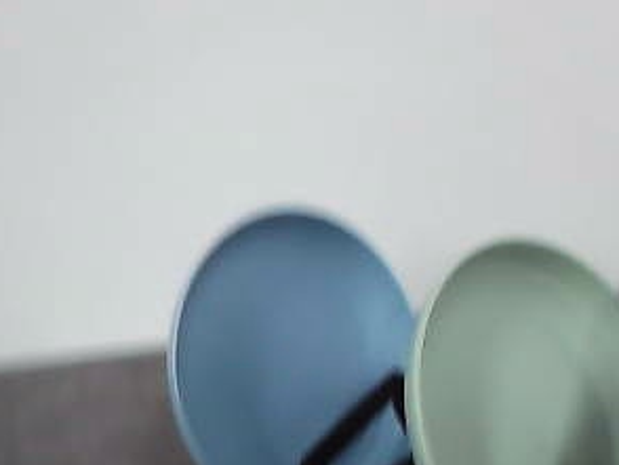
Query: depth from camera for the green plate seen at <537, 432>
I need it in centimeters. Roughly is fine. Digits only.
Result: 49
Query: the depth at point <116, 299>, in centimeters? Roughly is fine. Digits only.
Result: 91
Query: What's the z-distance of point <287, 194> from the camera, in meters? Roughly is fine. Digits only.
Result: 0.82
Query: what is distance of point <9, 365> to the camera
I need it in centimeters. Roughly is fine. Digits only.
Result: 95
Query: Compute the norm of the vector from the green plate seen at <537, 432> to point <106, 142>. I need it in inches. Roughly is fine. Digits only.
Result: 19
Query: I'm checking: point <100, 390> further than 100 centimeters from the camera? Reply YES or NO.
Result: NO
